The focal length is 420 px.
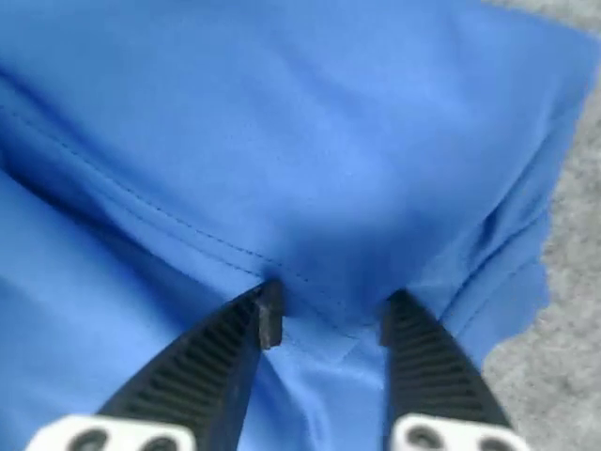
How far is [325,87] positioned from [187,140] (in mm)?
36

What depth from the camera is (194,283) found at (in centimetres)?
12.3

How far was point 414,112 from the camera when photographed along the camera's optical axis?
0.099 metres

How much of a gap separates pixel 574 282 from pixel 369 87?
0.086m

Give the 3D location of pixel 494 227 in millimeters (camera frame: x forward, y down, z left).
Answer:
(112, 0, -48)

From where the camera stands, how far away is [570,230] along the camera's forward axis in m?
0.120

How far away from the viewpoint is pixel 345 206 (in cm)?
10.9

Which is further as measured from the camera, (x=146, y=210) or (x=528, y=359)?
(x=528, y=359)

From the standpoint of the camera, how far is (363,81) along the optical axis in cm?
9.7

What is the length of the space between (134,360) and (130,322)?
0.013 meters

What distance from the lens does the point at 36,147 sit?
0.108 metres

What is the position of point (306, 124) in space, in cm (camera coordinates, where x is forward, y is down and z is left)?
(10.2, -2.5, 0.1)

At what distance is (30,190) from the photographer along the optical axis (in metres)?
0.113

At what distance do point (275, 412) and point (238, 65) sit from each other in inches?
4.13

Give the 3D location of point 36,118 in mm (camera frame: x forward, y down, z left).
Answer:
(105, -27, 68)

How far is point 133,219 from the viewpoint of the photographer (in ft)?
0.380

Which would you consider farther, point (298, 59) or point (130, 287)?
point (130, 287)

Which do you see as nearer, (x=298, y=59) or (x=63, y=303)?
(x=298, y=59)

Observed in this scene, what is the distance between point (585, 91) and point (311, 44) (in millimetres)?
64

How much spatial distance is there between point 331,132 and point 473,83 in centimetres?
3.4

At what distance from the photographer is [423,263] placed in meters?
0.115
